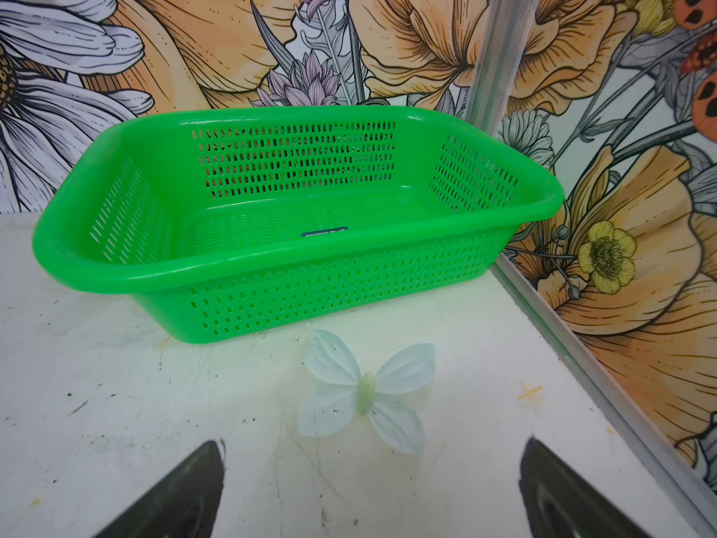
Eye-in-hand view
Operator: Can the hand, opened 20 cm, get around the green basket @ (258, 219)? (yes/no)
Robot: No.
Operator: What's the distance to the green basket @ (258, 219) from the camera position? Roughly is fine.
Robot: 36 cm.
